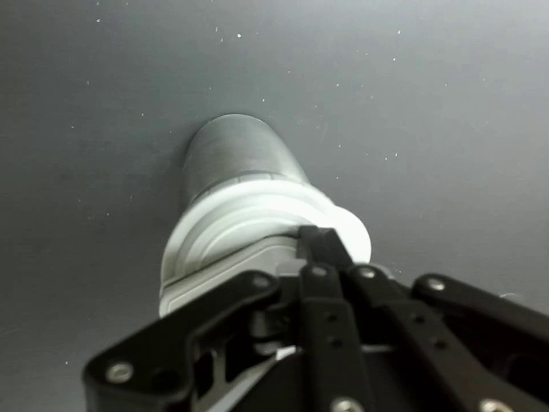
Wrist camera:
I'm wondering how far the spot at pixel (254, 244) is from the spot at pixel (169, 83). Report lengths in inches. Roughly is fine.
Approximately 10 inches.
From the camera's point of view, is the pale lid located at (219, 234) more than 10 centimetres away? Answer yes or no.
yes
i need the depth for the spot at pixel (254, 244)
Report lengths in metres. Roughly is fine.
About 0.17 metres from the camera.
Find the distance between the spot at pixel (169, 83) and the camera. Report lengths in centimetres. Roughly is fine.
About 38 centimetres from the camera.
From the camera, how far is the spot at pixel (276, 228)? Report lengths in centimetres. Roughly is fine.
About 17 centimetres.
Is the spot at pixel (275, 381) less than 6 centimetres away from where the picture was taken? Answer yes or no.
no
